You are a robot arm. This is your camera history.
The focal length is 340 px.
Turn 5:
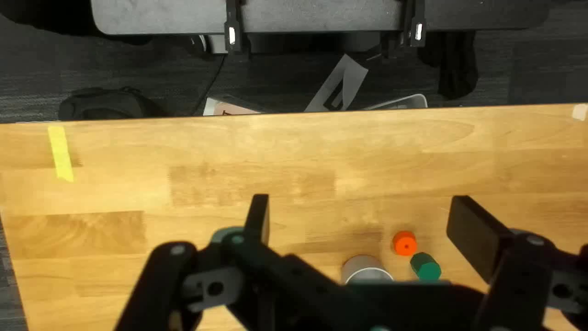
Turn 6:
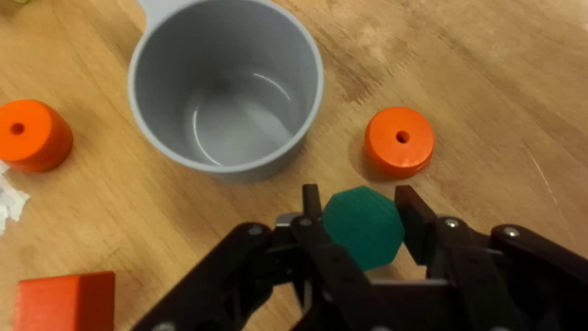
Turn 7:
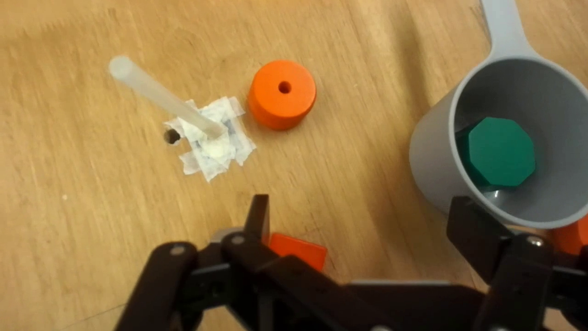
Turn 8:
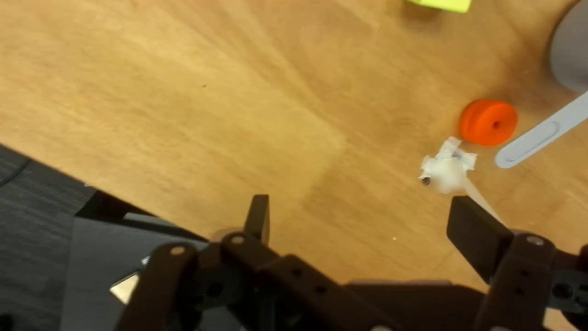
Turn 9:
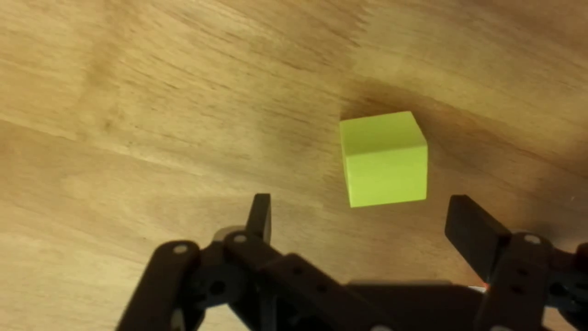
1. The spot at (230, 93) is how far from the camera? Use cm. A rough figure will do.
Roughly 16 cm.
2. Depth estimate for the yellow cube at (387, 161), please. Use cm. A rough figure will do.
I'd say 14 cm.
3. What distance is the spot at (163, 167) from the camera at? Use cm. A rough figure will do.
Depth: 18 cm.
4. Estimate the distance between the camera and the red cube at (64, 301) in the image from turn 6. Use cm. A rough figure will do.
Roughly 15 cm.
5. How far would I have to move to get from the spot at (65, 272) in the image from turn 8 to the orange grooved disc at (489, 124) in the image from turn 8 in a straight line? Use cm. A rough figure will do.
Looks like 128 cm.
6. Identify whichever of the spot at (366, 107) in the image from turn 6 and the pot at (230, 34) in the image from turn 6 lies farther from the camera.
The spot at (366, 107) in the image from turn 6 is further away.
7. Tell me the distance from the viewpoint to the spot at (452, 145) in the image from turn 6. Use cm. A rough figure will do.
The camera is 20 cm from the spot at (452, 145) in the image from turn 6.
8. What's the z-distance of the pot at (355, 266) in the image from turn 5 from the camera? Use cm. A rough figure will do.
54 cm.
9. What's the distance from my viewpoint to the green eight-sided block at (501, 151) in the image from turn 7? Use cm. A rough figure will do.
Depth: 17 cm.
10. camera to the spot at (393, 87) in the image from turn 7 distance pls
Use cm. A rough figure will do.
The depth is 22 cm.
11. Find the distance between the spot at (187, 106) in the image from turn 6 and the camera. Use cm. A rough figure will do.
20 cm or so.
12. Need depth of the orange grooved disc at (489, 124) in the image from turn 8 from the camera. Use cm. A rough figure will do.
It's about 27 cm away.
